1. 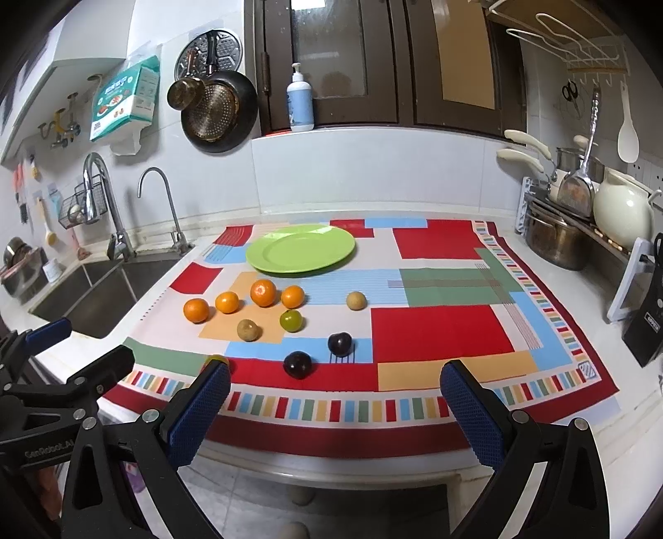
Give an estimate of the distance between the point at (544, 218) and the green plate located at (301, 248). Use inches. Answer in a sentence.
It's about 21.8 inches.
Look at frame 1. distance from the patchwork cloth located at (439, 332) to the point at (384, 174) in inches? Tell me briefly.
Around 16.5 inches, point to point.
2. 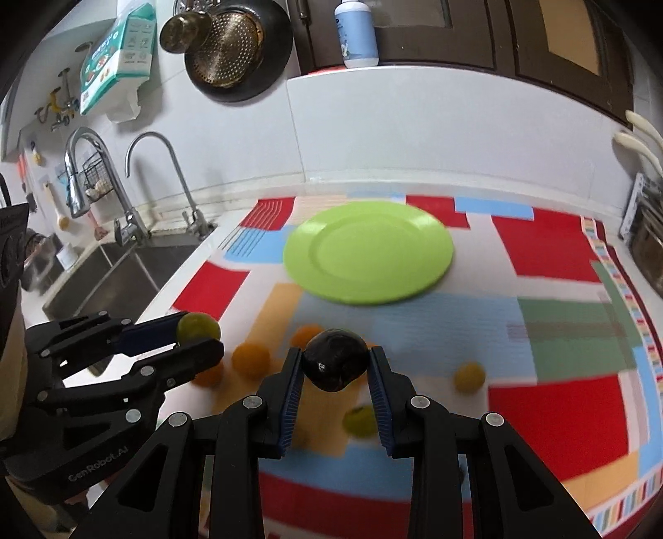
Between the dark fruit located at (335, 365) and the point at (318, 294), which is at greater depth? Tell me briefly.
the point at (318, 294)
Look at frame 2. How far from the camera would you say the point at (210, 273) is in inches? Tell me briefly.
Roughly 13.3 inches from the viewpoint.
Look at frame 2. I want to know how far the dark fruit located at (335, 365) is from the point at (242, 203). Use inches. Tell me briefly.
About 19.7 inches, straight-line.
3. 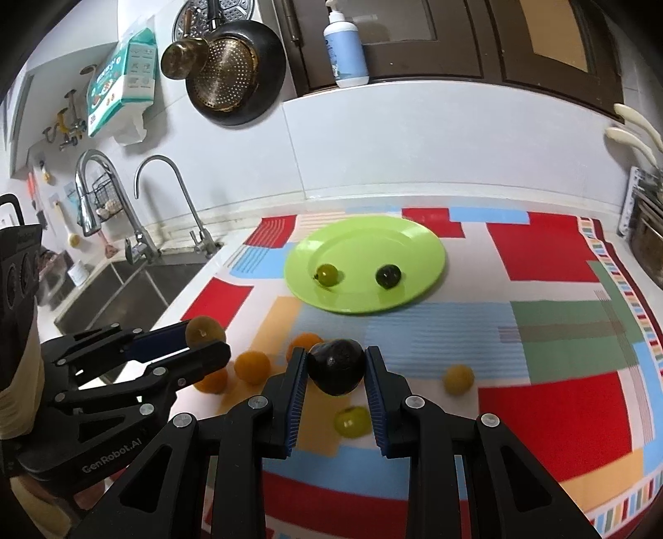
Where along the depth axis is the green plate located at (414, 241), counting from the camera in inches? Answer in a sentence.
The depth is 13.9 inches.
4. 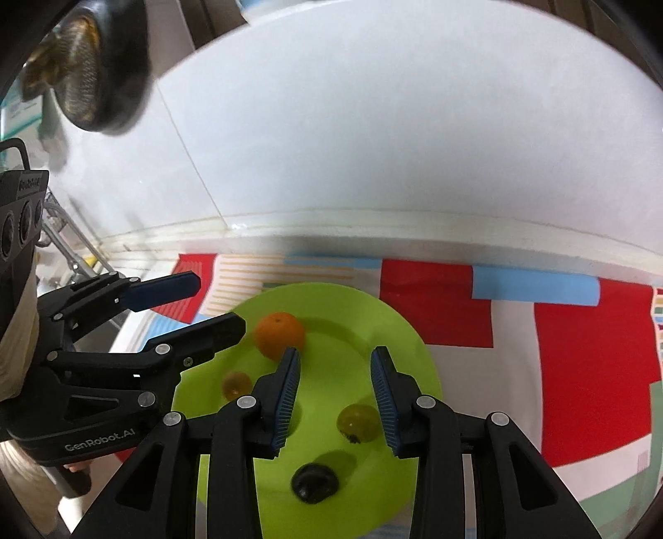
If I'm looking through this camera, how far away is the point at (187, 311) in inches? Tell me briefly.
10.7 inches from the camera.
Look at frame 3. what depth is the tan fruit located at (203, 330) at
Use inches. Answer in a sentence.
Its depth is about 5.7 inches.
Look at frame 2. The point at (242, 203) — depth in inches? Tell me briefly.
Roughly 20.1 inches.
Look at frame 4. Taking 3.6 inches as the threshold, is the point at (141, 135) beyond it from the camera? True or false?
True.
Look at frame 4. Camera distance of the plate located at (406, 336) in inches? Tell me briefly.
7.1 inches, roughly.
